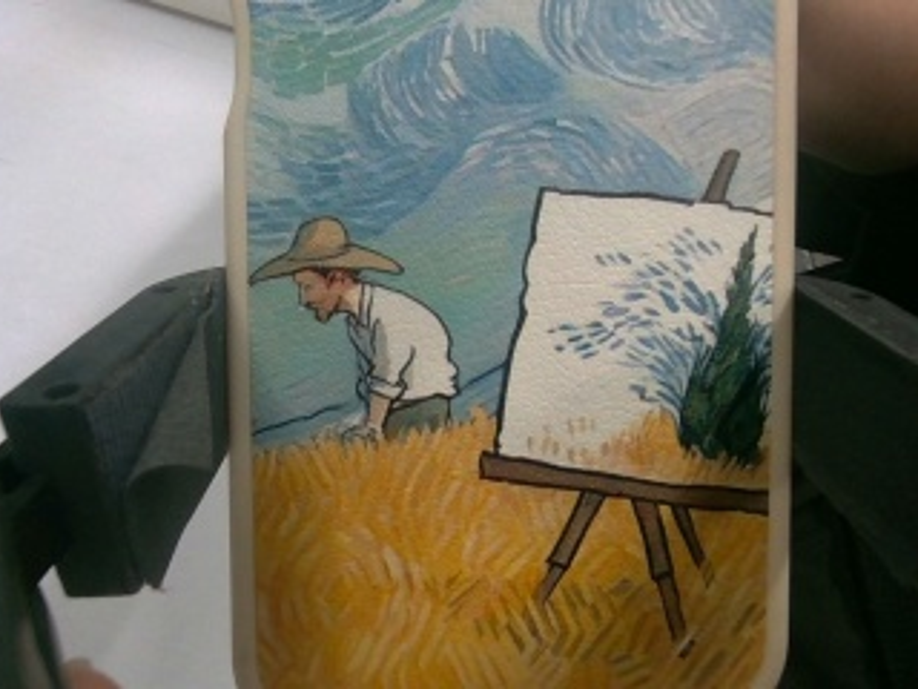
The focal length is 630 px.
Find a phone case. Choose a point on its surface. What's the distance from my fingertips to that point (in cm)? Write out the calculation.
Where the fingertips would meet: at (501, 317), depth ≈ 10.8 cm
Phone case: at (509, 182), depth ≈ 8.3 cm
Forward = object depth − fingertip depth = 8.3 − 10.8 = -2.5 cm
Right of the fingertips ≈ 0.0 cm
Down from the fingertips ≈ -1.7 cm
Distance = √(forward² + right² + down²) = √((-2.5)² + 0.0² + (-1.7)²) = 3.0 cm
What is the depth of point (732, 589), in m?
0.083
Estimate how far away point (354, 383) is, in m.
0.079
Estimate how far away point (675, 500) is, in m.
0.081
